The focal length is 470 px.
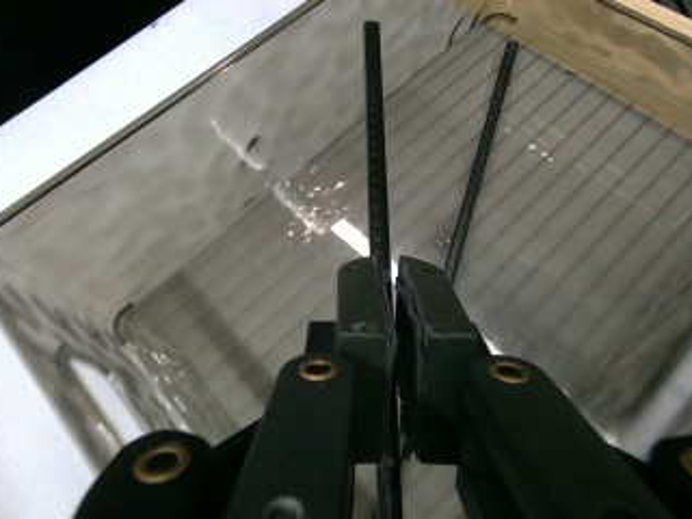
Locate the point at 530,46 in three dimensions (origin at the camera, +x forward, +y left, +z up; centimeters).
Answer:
(24.3, -9.5, 11.0)

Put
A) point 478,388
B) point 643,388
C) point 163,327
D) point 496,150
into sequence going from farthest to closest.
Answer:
1. point 496,150
2. point 163,327
3. point 643,388
4. point 478,388

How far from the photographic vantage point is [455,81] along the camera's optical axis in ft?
0.777

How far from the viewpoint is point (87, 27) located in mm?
276

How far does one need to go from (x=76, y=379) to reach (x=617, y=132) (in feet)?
0.776

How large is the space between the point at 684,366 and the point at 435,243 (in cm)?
10.2

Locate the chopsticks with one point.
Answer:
(375, 141)

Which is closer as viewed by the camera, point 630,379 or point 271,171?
point 630,379

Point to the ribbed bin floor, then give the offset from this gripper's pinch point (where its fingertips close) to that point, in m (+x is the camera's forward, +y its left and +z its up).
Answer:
(576, 217), offset (0.089, -0.091, 0.027)

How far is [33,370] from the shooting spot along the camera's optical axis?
11.5cm

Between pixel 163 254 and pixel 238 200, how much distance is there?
40 millimetres

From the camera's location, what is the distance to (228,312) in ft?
0.649

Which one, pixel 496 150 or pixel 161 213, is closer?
pixel 161 213

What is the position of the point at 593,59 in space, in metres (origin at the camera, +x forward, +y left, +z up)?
(0.228, -0.120, 0.097)

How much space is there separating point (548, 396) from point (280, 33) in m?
0.149

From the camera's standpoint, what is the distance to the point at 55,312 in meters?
0.151

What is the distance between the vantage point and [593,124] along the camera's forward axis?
8.65 inches

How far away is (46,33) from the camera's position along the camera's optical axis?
0.892 ft

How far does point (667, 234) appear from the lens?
19.5 cm
